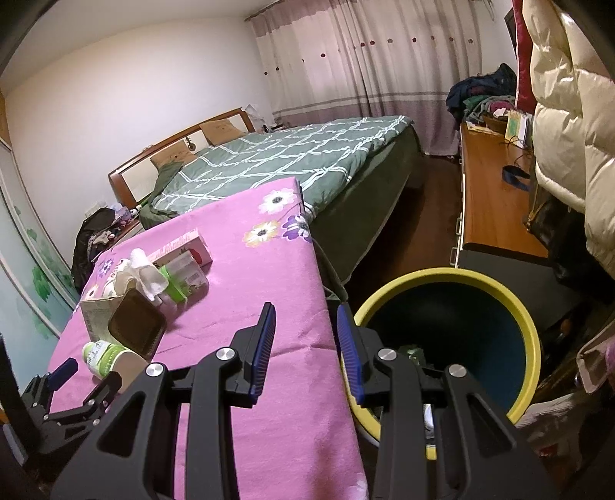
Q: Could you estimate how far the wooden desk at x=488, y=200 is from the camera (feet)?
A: 1.8 feet
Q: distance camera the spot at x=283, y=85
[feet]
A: 9.1 feet
